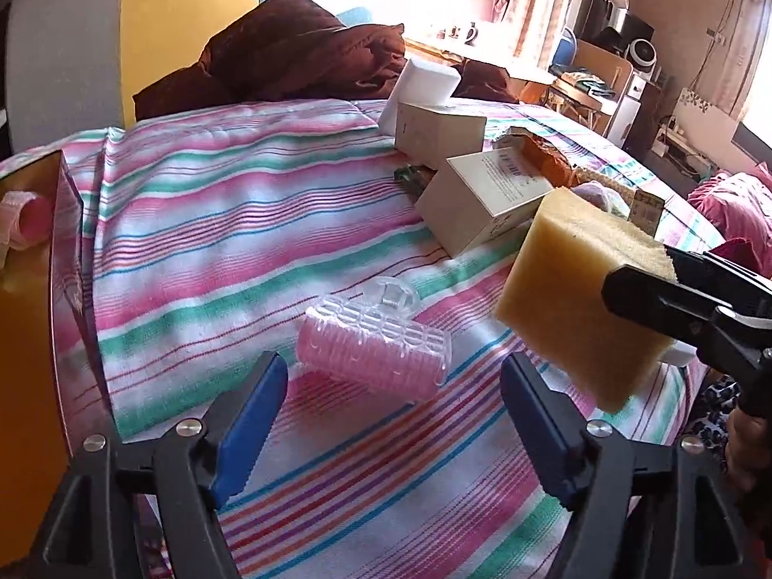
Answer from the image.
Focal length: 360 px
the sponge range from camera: 140 millimetres
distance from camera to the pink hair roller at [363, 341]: 142 millimetres
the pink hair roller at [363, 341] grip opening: 64 millimetres
